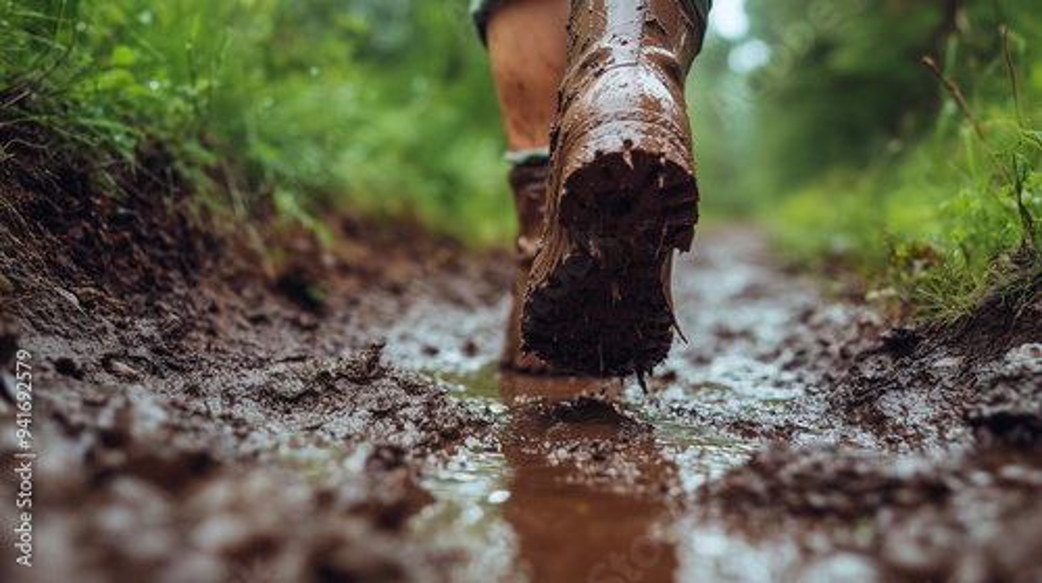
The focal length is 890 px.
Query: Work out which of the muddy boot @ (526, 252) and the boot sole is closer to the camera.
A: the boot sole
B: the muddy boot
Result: A
